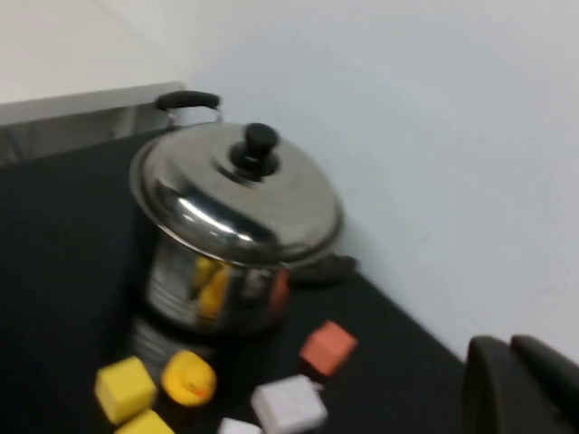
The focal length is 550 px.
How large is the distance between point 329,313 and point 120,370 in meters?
0.266

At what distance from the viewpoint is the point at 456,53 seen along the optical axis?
1.856ft

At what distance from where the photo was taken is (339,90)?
26.84 inches

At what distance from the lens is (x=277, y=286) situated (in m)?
0.540

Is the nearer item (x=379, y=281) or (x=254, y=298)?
(x=254, y=298)

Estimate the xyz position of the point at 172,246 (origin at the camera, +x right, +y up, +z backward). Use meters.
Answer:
(-0.105, -0.016, -0.499)

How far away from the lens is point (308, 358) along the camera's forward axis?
577mm

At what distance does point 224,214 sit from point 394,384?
0.281 metres

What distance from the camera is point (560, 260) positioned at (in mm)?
554

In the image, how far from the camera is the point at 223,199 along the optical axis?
1.622 feet

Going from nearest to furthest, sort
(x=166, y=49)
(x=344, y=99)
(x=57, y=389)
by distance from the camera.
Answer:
(x=57, y=389) < (x=344, y=99) < (x=166, y=49)

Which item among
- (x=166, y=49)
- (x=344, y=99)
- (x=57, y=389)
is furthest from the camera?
(x=166, y=49)

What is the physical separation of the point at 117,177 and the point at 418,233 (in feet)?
1.223

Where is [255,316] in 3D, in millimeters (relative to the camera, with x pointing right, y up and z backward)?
(-33, -89, -557)

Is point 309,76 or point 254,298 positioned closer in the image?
point 254,298

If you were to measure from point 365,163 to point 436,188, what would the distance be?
0.331 feet

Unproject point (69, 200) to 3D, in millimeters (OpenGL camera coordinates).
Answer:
(-247, 32, -623)

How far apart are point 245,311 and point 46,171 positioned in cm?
29.9

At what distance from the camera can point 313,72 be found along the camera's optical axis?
2.308ft

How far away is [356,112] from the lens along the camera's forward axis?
0.672m

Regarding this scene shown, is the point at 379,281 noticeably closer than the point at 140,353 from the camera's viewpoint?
No

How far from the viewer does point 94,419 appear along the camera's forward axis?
0.455 metres

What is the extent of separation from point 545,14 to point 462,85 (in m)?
0.100
